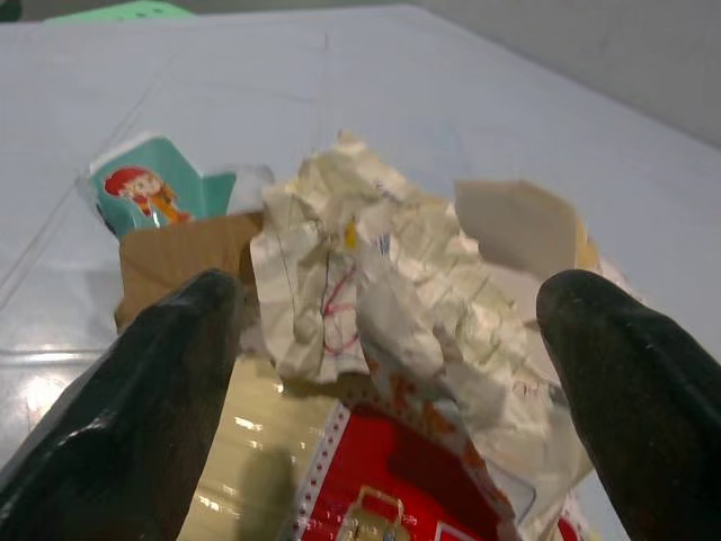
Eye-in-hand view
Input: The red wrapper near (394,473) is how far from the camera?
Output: Roughly 5.1 in.
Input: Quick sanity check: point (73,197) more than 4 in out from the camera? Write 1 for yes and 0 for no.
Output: 1
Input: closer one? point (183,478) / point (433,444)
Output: Point (183,478).
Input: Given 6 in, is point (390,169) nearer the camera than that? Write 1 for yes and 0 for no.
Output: 0
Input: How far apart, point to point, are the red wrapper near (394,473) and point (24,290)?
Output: Roughly 5.8 in.
